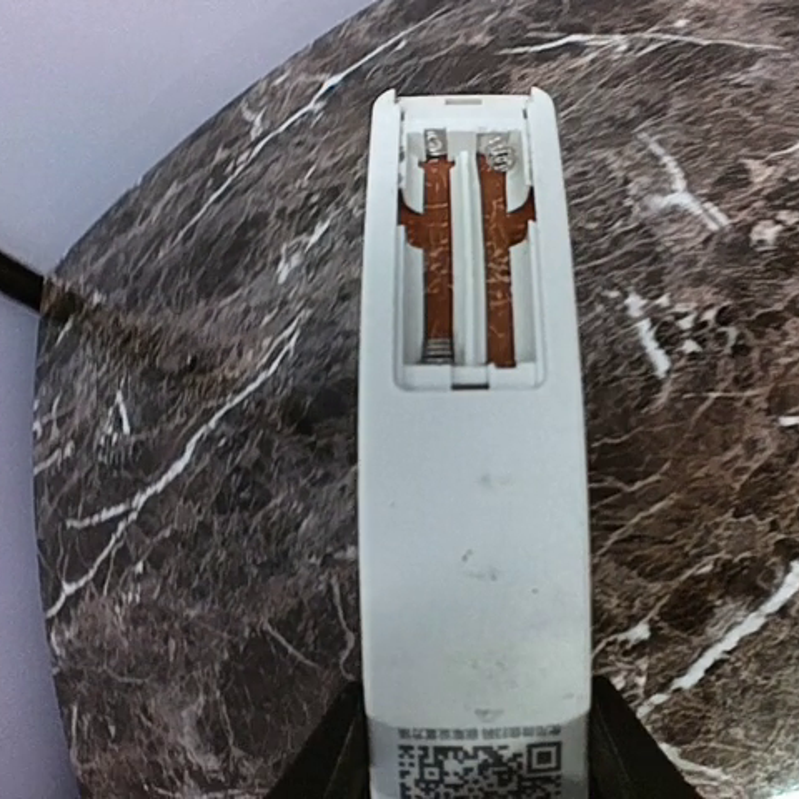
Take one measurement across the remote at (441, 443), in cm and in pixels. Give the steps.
Actual size ≈ 3.5 cm
Edge pixels: (358, 443), (585, 443)
Apparent size = 585 − 358 = 227 px
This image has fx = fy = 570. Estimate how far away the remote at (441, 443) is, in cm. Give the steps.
Distance = focal length × actual size ÷ apparent size = 570 × 3.5 ÷ 227 = 8.8 cm
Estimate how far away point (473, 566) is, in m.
0.082
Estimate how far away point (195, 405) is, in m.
0.303
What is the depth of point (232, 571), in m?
0.256
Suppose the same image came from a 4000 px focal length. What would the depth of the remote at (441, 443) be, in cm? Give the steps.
Distance = focal length × actual size ÷ apparent size = 4000 × 3.5 ÷ 227 = 61.7 cm
